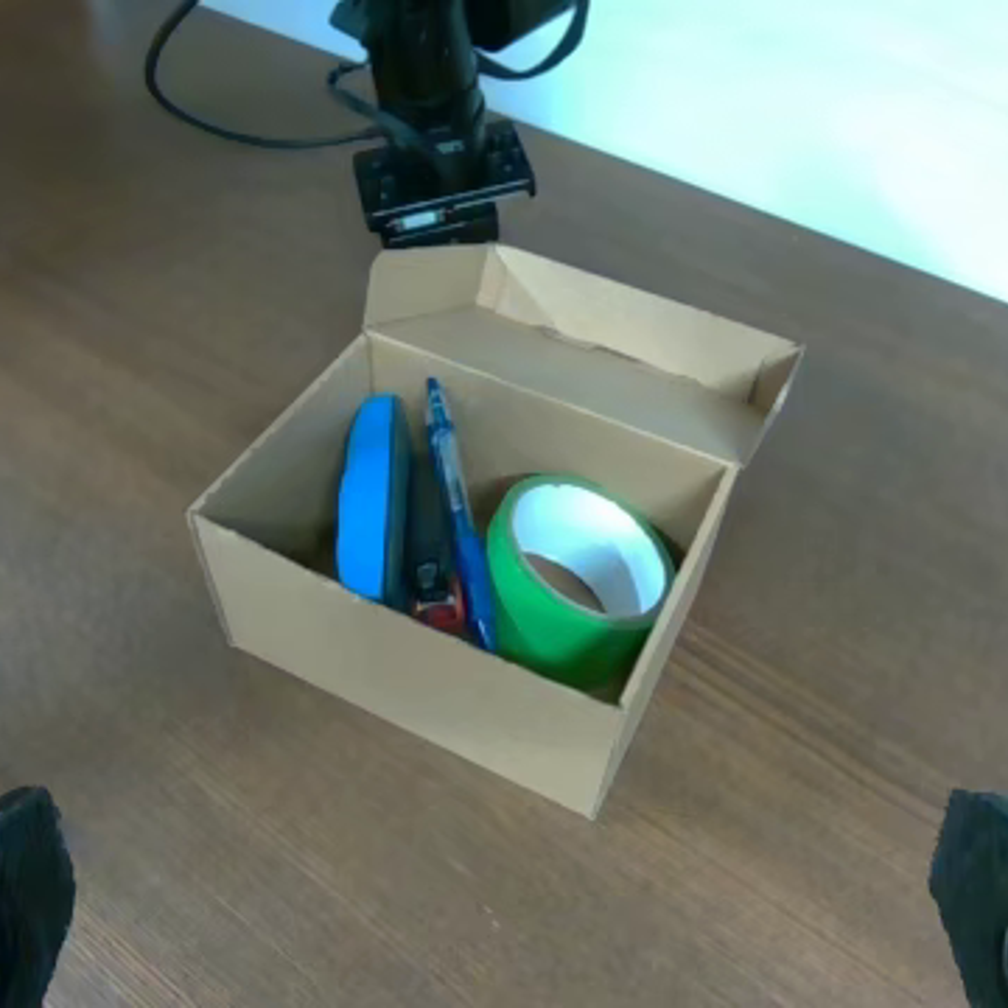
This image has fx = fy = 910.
**Question:** If the blue magnetic whiteboard duster were nudged slightly to the left in the image, would the gap between it and the green tape roll in the photo shrink?
**Answer:** no

**Question:** Quick one: tapping the green tape roll to move it nearer the blue magnetic whiteboard duster. right or left side, as seen in the image?
**Answer:** right

